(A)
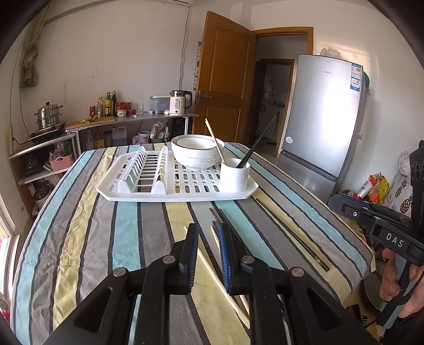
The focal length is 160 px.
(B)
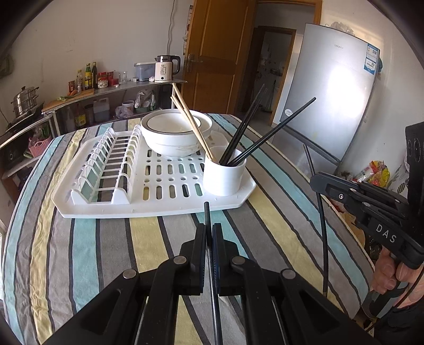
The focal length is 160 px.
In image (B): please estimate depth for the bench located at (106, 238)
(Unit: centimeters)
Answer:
It's roughly 19.3cm from the lens.
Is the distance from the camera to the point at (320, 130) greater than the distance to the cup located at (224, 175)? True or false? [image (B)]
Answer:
true
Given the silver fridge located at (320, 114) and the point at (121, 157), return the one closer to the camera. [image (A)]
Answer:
That would be the point at (121, 157).
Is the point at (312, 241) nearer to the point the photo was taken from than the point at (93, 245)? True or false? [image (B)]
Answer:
false
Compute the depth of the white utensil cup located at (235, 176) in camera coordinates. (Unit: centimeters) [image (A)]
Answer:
I'd estimate 35.9cm.
